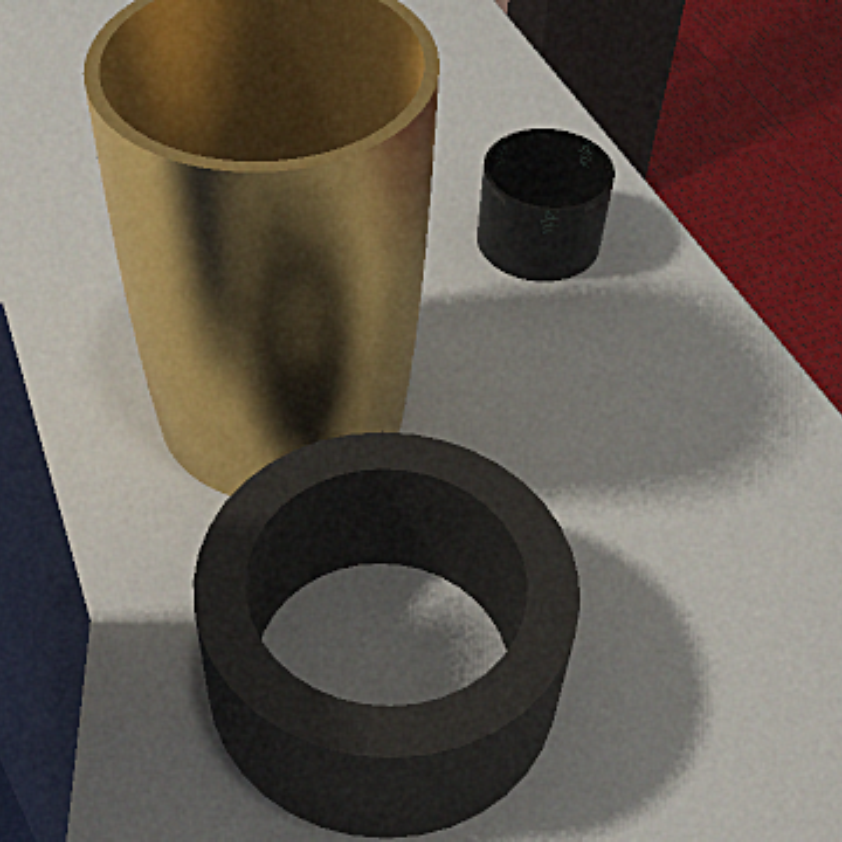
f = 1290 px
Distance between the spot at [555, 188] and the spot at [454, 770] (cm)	27.0cm
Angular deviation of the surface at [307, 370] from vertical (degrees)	2 deg
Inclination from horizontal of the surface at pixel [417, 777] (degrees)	90 deg
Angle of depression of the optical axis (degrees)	49 deg
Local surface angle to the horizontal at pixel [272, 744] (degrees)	90 deg
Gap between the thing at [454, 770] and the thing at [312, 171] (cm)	1.2cm
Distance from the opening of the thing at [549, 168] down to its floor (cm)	3.2cm
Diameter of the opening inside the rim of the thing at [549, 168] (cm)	4.6cm
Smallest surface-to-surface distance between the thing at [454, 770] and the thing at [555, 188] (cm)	12.7cm
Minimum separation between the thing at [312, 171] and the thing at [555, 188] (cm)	6.2cm
